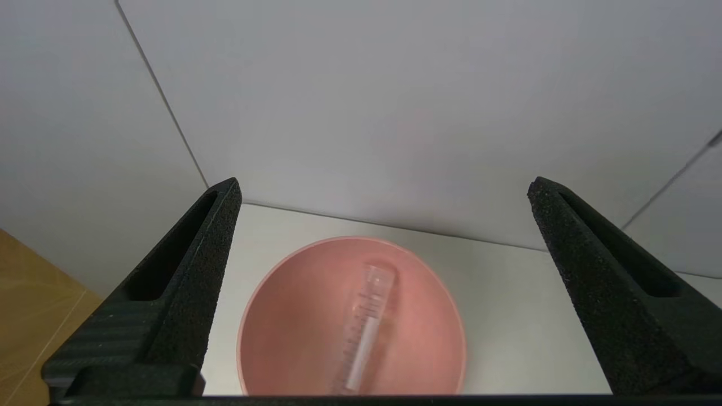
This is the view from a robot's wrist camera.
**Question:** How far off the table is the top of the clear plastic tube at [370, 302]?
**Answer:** About 2.0 in.

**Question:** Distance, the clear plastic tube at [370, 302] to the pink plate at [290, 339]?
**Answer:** About 2.7 in.

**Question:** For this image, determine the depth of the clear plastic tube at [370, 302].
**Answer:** About 11.4 in.

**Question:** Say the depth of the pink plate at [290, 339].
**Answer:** About 11.3 in.

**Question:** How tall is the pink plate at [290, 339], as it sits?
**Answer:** About 2.9 in.

